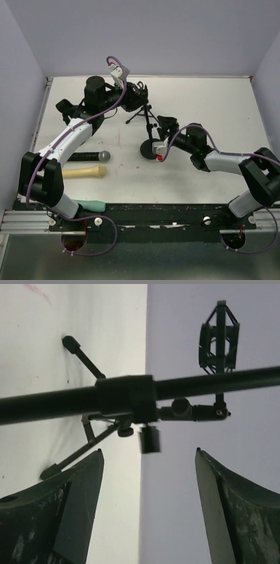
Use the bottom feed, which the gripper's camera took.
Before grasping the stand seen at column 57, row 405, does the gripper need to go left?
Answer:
Yes.
